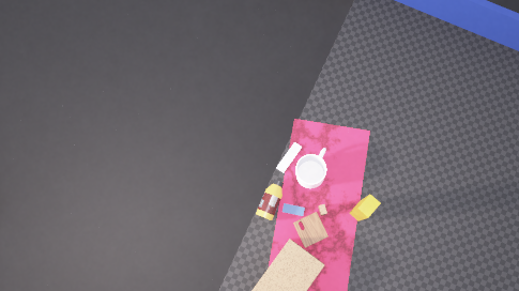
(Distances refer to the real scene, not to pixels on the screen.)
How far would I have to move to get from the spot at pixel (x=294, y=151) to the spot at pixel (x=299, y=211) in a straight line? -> about 0.174 meters
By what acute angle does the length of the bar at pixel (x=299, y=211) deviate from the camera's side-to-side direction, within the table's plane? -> about 13°
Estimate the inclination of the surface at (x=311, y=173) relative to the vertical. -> about 90°
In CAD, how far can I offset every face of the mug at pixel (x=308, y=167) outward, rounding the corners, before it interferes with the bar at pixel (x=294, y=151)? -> about 0.024 meters
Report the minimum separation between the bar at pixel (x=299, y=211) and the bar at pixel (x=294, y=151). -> about 0.087 meters
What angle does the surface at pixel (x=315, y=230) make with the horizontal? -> about 0°
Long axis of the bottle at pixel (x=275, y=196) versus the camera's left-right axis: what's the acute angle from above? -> about 67°
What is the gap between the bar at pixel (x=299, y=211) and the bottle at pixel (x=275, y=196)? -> about 0.016 meters
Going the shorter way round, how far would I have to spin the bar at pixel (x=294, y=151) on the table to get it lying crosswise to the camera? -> about 54°
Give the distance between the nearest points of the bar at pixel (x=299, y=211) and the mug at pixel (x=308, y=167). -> about 0.056 meters
